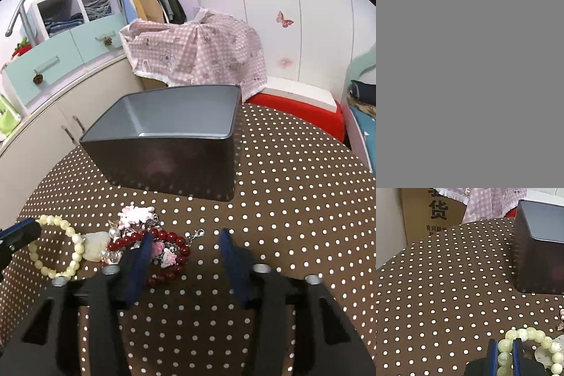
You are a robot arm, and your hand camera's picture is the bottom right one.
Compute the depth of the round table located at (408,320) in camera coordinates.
Approx. 18.4 cm
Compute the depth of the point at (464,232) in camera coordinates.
Approx. 29.3 cm
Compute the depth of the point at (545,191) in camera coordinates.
Approx. 137.9 cm
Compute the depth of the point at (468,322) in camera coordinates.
Approx. 18.4 cm
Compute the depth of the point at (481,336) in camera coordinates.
Approx. 17.3 cm
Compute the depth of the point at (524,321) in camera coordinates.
Approx. 18.5 cm
